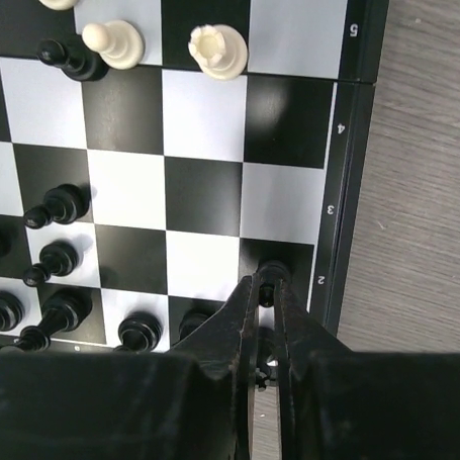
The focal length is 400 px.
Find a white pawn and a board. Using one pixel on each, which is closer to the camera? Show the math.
White pawn: pixel (115, 39), depth ≈ 12.9 cm
Board: pixel (212, 177), depth ≈ 15.7 cm
Compare the depths: 12.9 < 15.7
Closer: white pawn
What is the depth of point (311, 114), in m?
0.146
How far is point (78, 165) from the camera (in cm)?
15.9
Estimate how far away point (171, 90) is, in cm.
14.6
